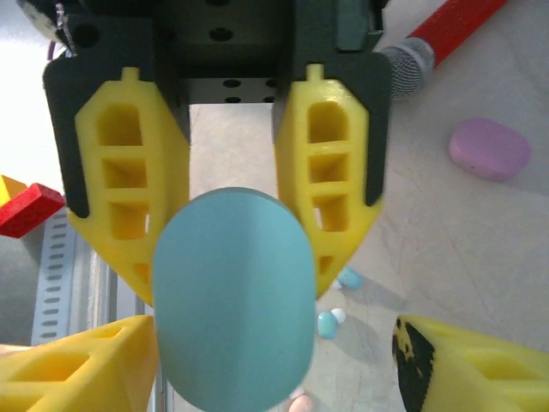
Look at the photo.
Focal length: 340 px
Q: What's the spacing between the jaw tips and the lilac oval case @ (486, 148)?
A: about 26.3 centimetres
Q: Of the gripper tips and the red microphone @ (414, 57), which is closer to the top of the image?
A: the red microphone @ (414, 57)
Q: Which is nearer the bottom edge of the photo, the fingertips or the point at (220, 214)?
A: the fingertips
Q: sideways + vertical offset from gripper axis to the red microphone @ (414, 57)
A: right 11.8 centimetres, up 6.1 centimetres
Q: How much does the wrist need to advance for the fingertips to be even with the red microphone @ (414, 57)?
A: about 23.9 centimetres
